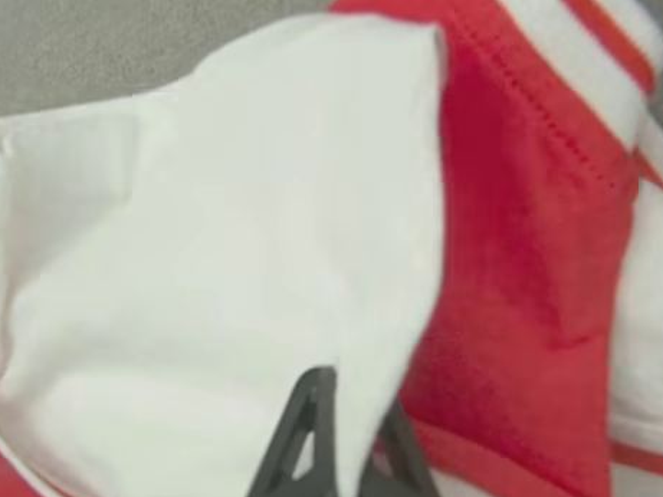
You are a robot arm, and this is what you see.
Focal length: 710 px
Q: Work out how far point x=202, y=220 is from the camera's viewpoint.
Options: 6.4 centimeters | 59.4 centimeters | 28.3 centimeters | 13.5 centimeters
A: 13.5 centimeters
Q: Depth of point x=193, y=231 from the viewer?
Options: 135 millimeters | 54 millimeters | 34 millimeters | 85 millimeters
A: 135 millimeters
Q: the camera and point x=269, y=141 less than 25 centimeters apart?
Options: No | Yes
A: Yes
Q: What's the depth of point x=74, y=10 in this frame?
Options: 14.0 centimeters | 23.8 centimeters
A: 23.8 centimeters
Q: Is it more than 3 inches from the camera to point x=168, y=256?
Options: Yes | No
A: Yes
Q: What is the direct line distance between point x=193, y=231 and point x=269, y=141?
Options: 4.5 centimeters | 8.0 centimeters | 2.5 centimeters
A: 2.5 centimeters
